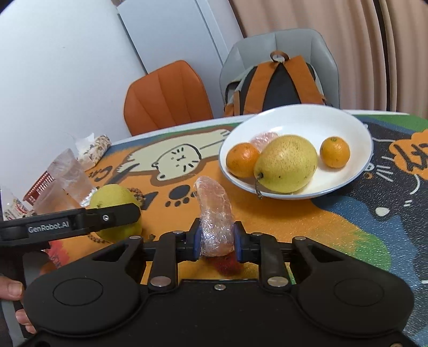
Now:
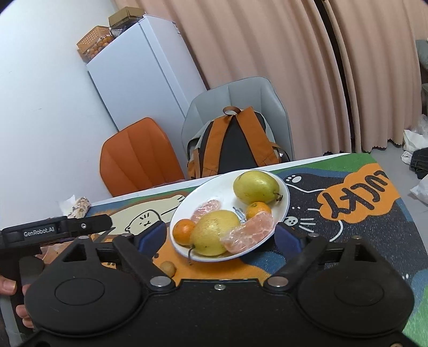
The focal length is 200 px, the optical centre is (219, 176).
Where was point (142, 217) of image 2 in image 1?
[174, 151]
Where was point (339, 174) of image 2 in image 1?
[404, 130]
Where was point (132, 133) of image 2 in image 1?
[162, 75]
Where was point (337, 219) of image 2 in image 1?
[413, 173]
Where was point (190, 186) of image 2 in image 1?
[234, 122]
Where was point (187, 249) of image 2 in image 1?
[246, 183]
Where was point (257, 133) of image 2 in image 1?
[307, 82]
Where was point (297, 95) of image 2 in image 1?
[339, 61]
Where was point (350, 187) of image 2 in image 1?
[419, 145]
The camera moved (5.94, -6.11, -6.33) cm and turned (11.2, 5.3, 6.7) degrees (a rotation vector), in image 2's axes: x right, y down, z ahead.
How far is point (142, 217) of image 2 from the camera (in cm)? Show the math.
Match in image 1: (174, 151)
Lens distortion: too large to triangulate
Depth ≈ 46.7 cm
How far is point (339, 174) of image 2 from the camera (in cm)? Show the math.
Match in image 1: (404, 130)
Lens distortion: too large to triangulate
Depth ≈ 32.2 cm
